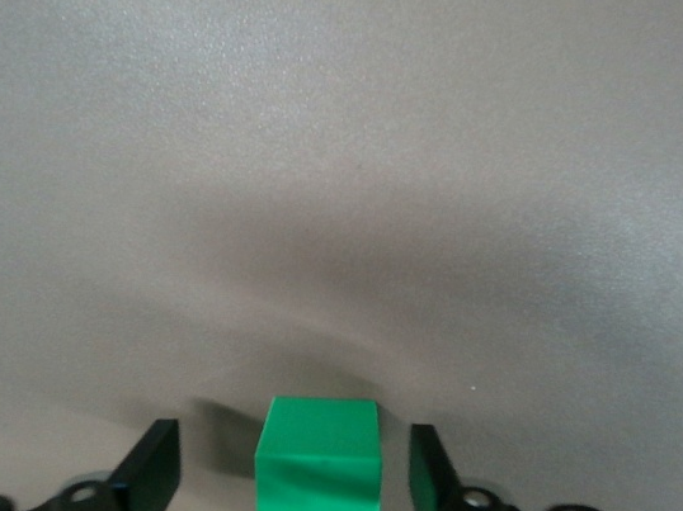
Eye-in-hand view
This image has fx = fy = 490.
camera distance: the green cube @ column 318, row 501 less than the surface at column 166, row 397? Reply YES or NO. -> YES.
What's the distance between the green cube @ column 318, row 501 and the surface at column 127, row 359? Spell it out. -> Three inches.
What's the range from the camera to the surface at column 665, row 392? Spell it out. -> Six inches.
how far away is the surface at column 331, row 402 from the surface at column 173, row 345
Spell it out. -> Two inches.
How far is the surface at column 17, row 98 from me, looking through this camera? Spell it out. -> Six inches.
